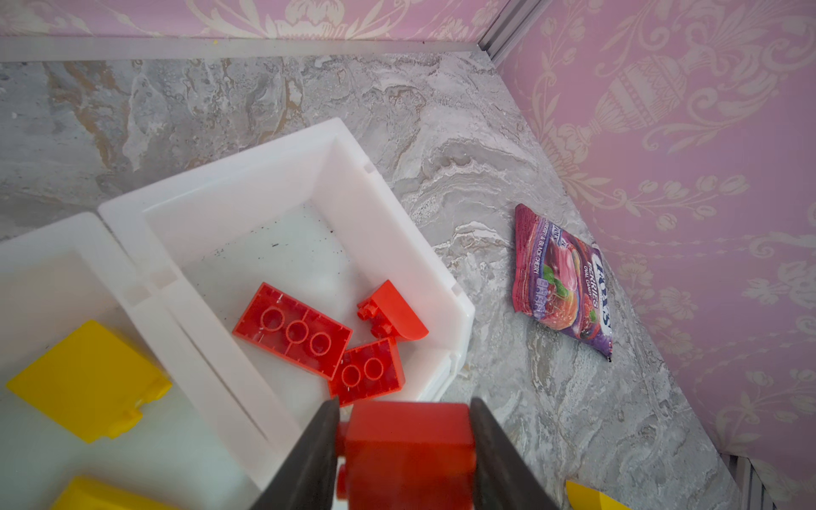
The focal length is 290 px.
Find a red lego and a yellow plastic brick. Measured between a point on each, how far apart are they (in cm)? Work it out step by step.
Red lego: at (281, 324), depth ≈ 17.4 cm
Yellow plastic brick: at (89, 383), depth ≈ 12.4 cm
Gap in the image plane ≈ 6.3 cm
Depth gap = 17.4 - 12.4 = 5.0 cm
Straight-line distance = √(gap in the image plane² + depth gap²) = √(6.3² + 5.0²) = 8.0 cm
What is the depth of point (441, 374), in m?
0.195
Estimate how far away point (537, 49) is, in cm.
45.4
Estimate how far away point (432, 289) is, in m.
0.181
